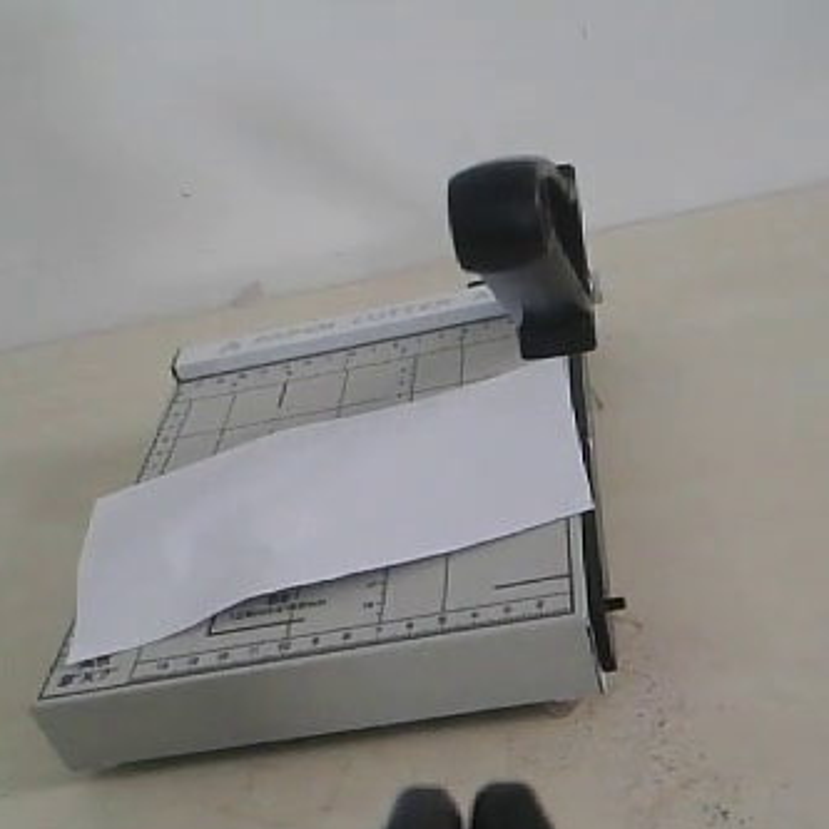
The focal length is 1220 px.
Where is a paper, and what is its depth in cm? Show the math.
Pixel: (466, 466)
Endpoints: (80, 577), (576, 428)
Apparent size = √((576 − 80)² + (577 − 428)²) = 518 px
Actual size ≈ 18.3 cm
Depth = focal length × actual size / apparent size = 1220 × 18.3 / 518 = 43.1 cm
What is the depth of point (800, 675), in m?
0.37
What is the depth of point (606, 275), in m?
0.62
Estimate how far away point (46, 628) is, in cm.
49.0
